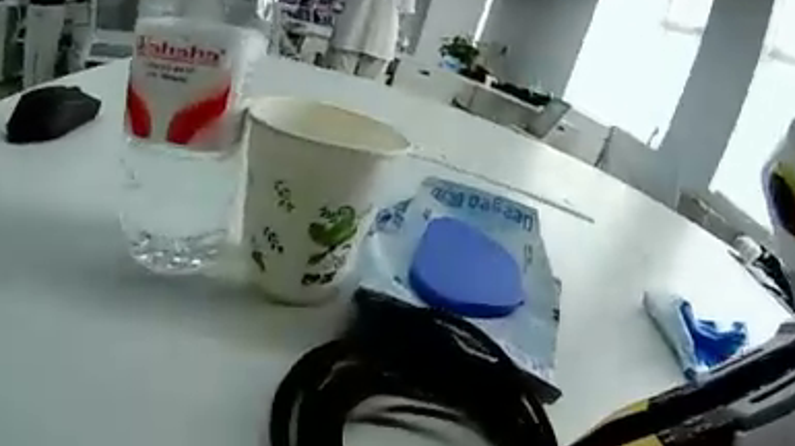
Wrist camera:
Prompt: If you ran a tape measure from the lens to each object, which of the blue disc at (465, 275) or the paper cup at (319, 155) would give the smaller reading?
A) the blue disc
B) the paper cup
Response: B)

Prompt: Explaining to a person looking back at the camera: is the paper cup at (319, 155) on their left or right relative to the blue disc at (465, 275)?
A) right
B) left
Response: A)

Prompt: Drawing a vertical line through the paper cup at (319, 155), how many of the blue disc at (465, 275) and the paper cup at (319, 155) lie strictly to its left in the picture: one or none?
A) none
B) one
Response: A)

